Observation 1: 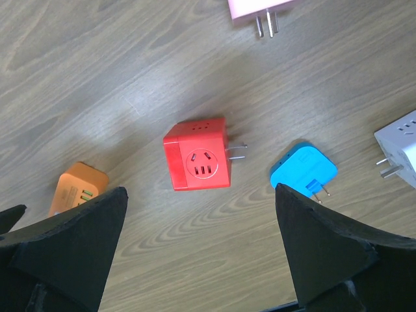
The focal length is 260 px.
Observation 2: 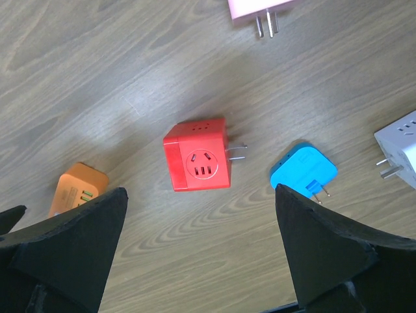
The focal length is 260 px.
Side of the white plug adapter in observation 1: right.
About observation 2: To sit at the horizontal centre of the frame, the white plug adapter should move left.
